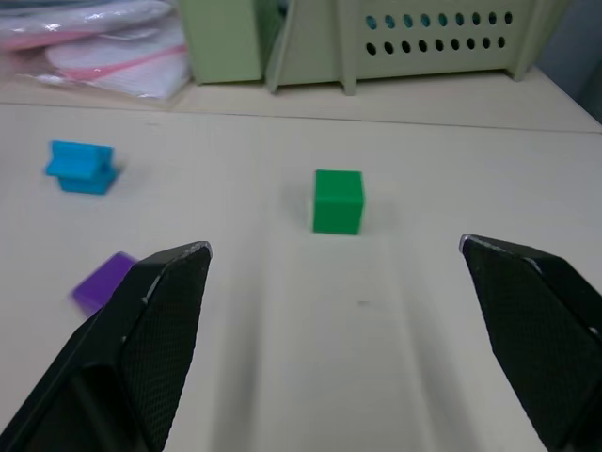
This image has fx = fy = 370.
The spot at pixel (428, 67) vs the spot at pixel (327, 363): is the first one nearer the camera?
No
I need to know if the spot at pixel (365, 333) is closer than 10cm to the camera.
No
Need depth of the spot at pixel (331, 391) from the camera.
15.2cm
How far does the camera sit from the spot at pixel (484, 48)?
38.1cm
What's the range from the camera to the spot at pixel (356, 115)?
32.9cm
